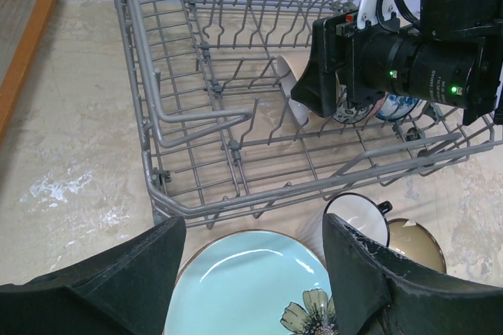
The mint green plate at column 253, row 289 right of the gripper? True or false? False
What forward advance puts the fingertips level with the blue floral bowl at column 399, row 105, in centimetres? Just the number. 34
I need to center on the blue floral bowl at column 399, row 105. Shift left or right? right
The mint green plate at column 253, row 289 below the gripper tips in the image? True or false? True
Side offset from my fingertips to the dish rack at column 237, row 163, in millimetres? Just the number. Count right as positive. -39
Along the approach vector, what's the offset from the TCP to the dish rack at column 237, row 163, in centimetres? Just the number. 22
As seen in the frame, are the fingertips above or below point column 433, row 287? Above
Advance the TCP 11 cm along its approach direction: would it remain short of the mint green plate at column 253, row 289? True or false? False
